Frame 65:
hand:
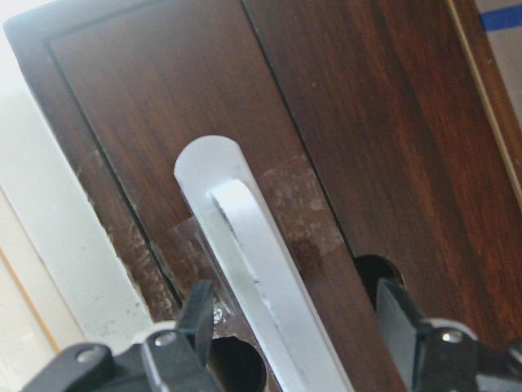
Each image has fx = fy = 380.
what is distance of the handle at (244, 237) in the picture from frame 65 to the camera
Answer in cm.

About 13.3 cm from the camera.

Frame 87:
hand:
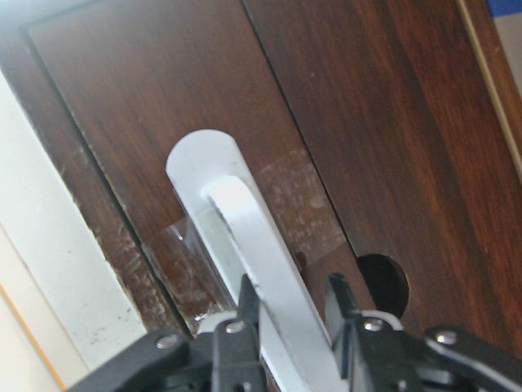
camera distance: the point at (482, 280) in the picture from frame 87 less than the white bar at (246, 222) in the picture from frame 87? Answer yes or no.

no

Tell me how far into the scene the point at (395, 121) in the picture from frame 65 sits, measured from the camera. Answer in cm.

Depth: 18.4 cm.

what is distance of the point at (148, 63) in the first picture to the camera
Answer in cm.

Close to 15.6 cm.

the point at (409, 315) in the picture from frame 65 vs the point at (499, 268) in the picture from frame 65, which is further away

The more distant is the point at (499, 268) in the picture from frame 65.

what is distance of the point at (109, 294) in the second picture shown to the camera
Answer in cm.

15.3 cm from the camera.

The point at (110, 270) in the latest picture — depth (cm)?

About 15.2 cm.

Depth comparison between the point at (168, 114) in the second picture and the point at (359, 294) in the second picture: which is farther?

The more distant is the point at (359, 294) in the second picture.

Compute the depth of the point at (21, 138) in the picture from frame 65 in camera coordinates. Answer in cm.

The point at (21, 138) in the picture from frame 65 sits about 15.1 cm away.

